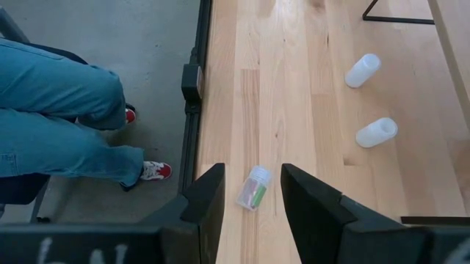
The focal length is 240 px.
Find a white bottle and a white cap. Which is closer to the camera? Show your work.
White bottle: at (366, 66), depth: about 38.8 cm
White cap: at (260, 174), depth: about 35.0 cm
Depths: 35.0 < 38.8
Closer: white cap
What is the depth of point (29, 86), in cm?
56.5
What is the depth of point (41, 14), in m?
1.45
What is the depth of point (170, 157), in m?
1.19
